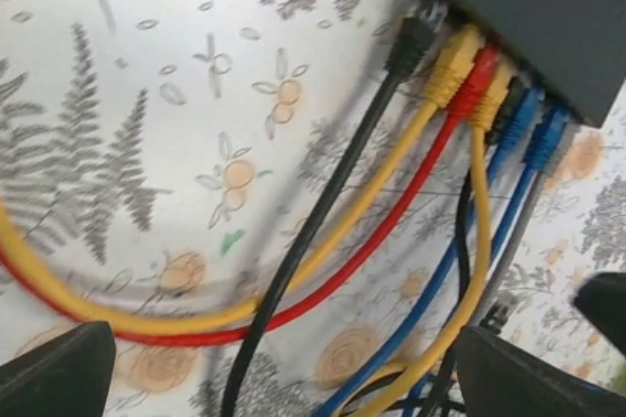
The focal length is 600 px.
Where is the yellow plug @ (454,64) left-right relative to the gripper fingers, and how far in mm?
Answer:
Right by 70 millimetres
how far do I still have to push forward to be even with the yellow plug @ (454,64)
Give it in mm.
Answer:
143 millimetres
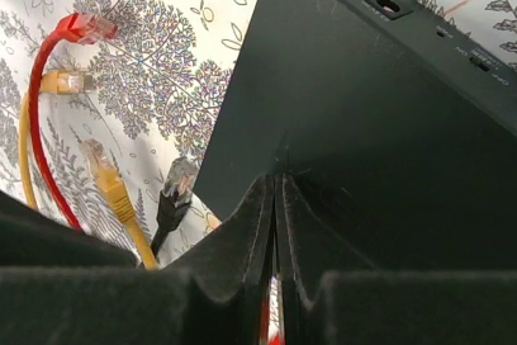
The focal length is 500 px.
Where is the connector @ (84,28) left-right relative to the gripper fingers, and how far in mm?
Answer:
Left by 90 millimetres
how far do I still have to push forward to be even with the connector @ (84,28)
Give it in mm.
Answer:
100 millimetres
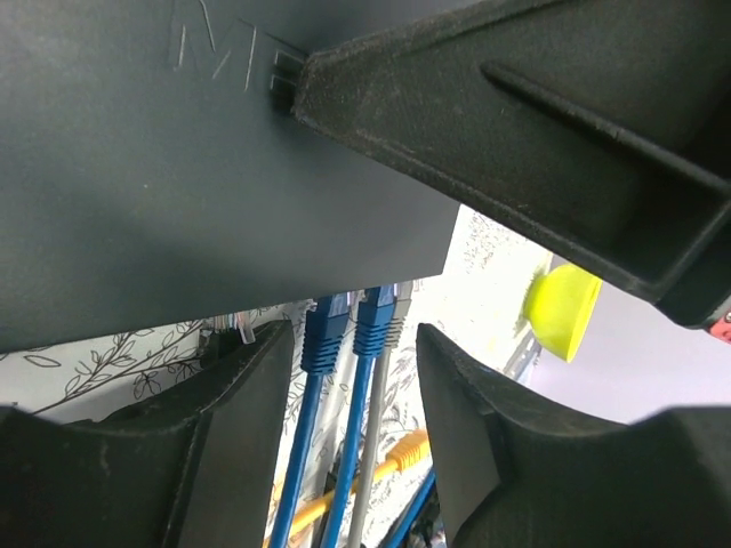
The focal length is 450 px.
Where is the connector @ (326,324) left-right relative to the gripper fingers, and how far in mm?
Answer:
Left by 8 millimetres
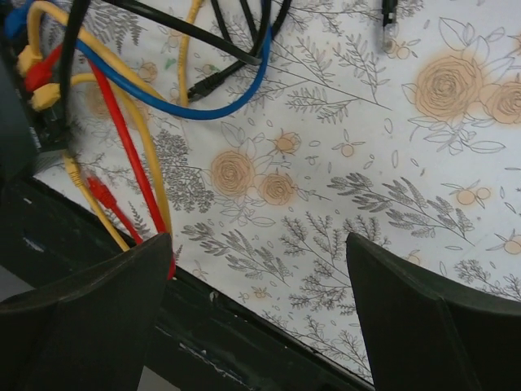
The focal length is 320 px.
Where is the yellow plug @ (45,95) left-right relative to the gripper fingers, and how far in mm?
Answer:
Left by 171 millimetres
